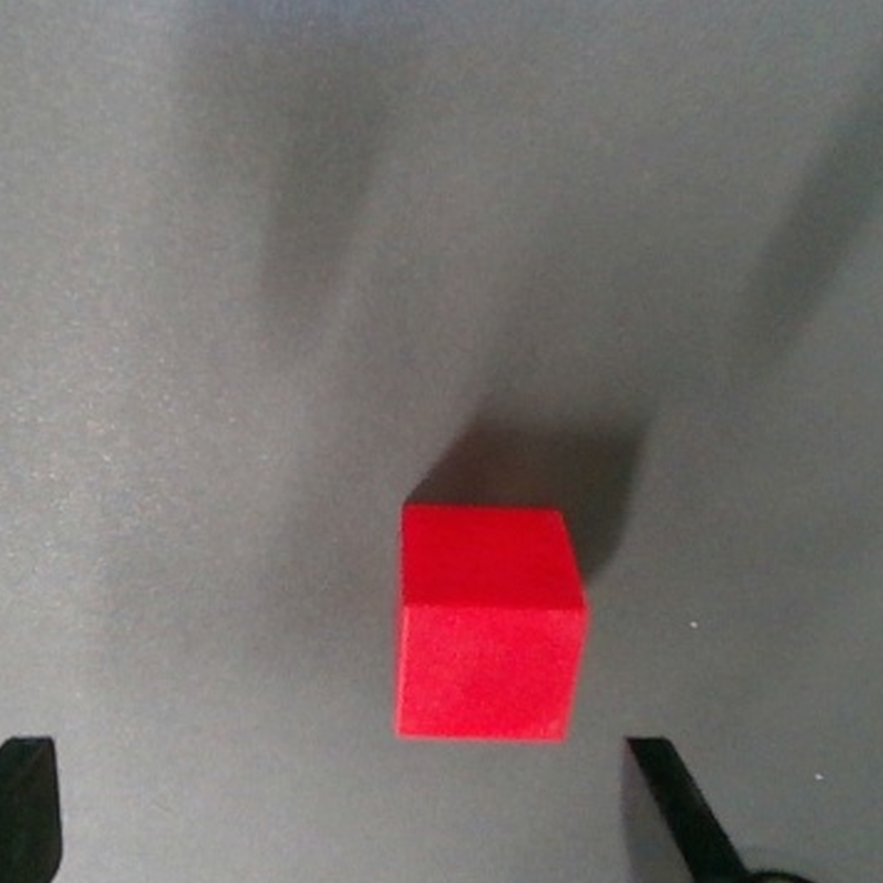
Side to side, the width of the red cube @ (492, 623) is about 0.035 m.
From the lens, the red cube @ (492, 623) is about 0.179 m away.
